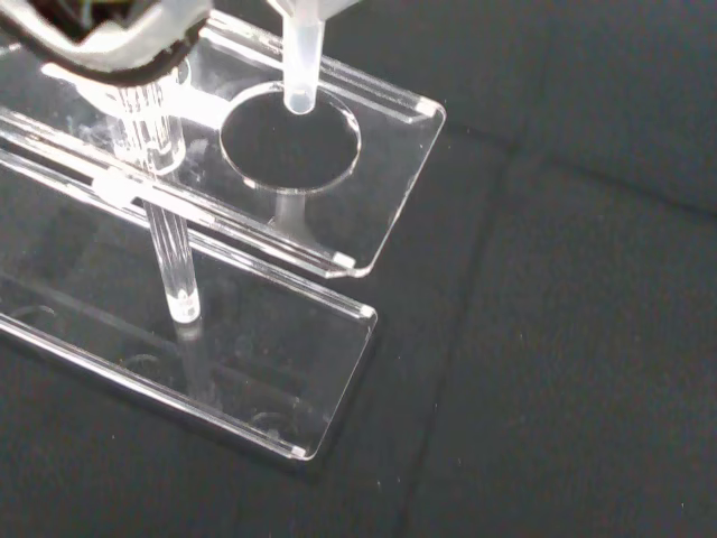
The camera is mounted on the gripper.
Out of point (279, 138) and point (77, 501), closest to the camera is point (279, 138).
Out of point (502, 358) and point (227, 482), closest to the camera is point (227, 482).
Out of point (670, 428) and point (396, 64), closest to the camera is point (670, 428).
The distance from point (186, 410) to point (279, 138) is 19.4 cm.
